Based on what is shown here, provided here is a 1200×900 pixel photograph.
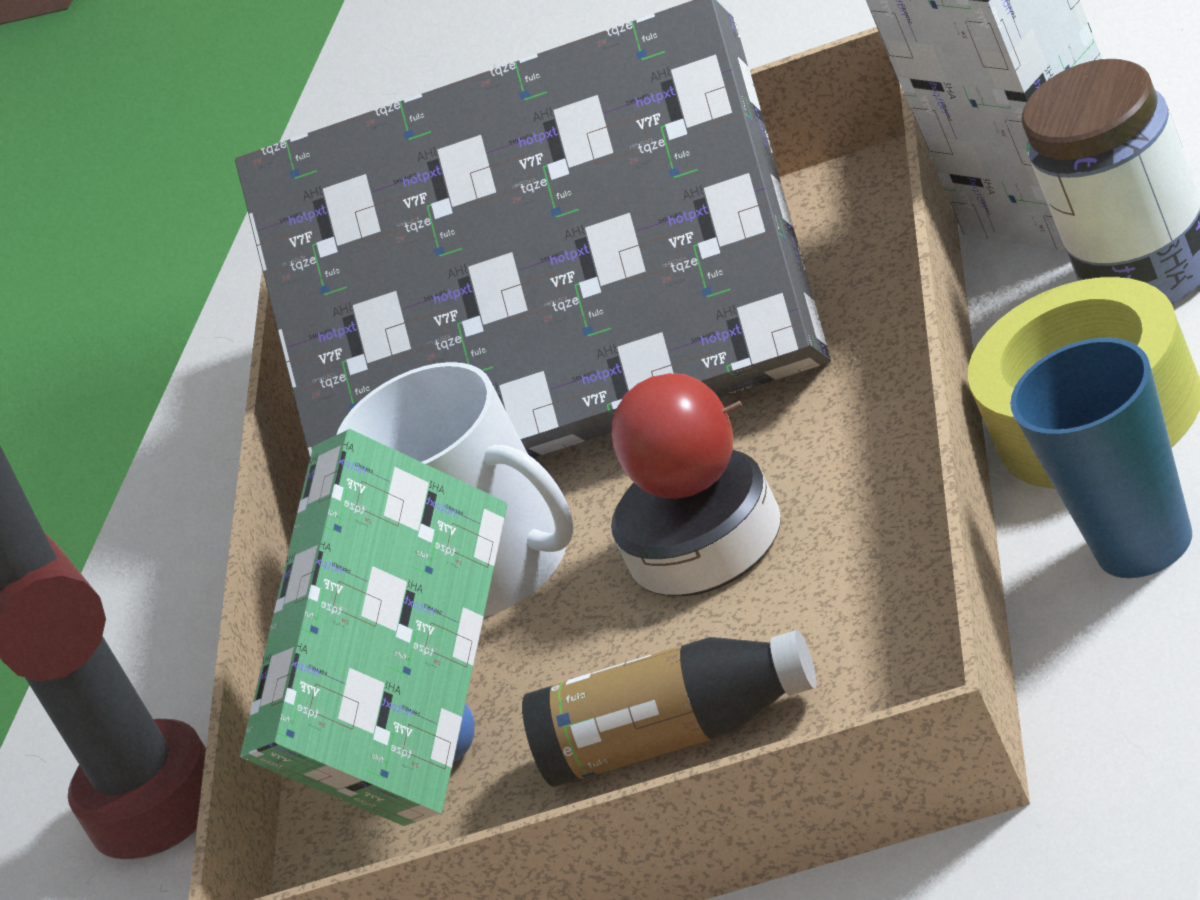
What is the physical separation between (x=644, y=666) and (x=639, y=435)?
14.0cm

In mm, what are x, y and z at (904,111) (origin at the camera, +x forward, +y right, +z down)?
(2310, 169, -188)

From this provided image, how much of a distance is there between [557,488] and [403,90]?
603 millimetres

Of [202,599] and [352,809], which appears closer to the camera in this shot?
[352,809]

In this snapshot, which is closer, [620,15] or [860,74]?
[860,74]

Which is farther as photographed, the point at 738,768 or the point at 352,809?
the point at 352,809

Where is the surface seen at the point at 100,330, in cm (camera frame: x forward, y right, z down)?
(419.6, -50.3, -12.0)

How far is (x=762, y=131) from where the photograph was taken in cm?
229.6

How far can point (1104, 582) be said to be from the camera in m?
2.051

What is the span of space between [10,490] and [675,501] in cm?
34.8

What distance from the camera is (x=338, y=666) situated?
2.027 meters

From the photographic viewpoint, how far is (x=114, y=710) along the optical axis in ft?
7.028

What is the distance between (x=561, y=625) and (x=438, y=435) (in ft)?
0.455

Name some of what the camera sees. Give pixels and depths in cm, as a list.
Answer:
- can (698, 531): 214.6 cm
- box (542, 234): 228.0 cm

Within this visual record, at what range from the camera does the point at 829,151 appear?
243.5 cm

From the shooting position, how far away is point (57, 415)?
410.0 cm

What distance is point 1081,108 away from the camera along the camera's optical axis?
2.161 metres

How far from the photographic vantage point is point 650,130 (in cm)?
227.2
